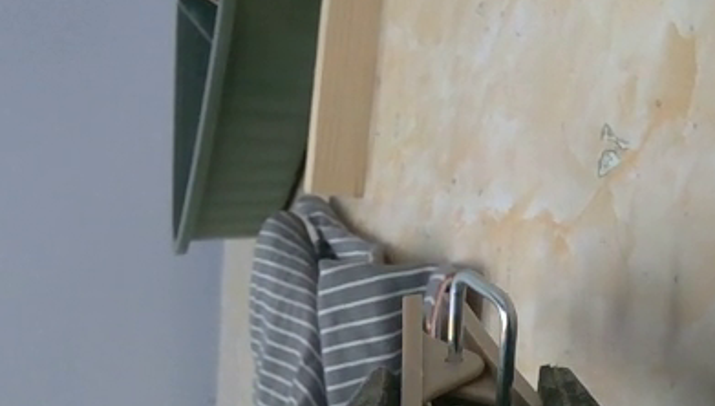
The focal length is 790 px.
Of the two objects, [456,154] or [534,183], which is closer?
[534,183]

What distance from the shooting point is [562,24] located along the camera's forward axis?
202 mm

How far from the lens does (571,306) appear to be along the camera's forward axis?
183mm

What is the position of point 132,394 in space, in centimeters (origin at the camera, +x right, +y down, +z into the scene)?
(-21.2, 18.6, 79.9)

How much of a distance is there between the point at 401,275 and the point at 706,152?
5.42 inches

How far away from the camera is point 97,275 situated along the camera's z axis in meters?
0.811

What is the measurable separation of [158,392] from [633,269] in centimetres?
71.2

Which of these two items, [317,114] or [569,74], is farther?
[317,114]

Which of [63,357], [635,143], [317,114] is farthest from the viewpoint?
[63,357]

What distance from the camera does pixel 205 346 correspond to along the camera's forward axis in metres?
0.824

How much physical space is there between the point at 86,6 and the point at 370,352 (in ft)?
2.243

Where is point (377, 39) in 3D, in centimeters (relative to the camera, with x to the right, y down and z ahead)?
(1.1, -7.1, 36.0)

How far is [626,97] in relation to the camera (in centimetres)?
17.0

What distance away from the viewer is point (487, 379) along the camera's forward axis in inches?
5.66

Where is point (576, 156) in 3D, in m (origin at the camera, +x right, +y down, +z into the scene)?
(0.053, -0.012, 0.188)

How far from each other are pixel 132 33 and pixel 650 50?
76.4cm

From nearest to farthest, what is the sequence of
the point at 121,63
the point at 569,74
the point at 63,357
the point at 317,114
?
the point at 569,74
the point at 317,114
the point at 63,357
the point at 121,63

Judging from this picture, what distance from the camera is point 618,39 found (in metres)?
0.176

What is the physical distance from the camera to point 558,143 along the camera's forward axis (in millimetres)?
197

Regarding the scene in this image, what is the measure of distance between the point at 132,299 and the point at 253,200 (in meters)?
0.382

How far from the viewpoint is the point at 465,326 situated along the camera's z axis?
14.8 cm

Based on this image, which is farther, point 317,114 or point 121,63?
point 121,63

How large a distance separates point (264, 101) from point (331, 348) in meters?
0.173
